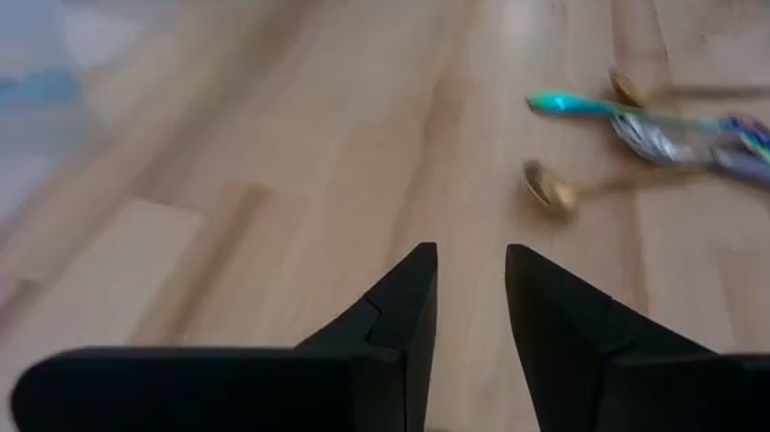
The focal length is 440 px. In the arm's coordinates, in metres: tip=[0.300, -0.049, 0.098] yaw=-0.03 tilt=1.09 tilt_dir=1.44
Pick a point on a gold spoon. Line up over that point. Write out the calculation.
Gold spoon: pixel (560, 194)
Spot straight below the gripper: (416, 397)
Gap right in the picture ≈ 0.075 m
Gap up in the picture ≈ 0.106 m
Picture right, in the arm's axes = (cos(yaw), sin(yaw)) = (cos(-0.03), sin(-0.03)) = (1.000, -0.030)
Picture up, in the arm's axes = (-sin(yaw), cos(yaw)) = (0.030, 1.000)
Move = gap right × picture right + gap up × picture up = 0.075 × (1.000, -0.030) + 0.106 × (0.030, 1.000) = (0.078, 0.104) m
Goal = tip + move = (0.300, -0.049) + (0.078, 0.104) = (0.378, 0.055) m
Distance to move = √(0.078² + 0.104²) = 0.130 m
Already lined up (within 0.02 m)? 0.130 ≥ 0.02, so no
